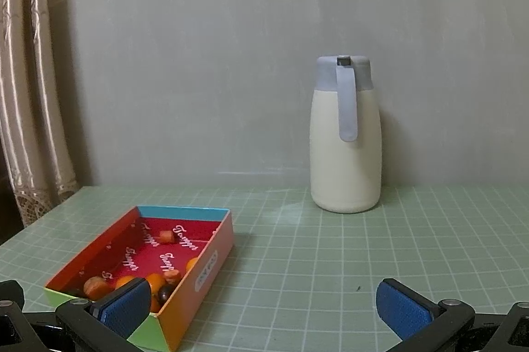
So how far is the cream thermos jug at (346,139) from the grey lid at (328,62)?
~13.3 cm

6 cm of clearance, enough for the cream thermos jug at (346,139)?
Nope

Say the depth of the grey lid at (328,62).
~51.4 cm

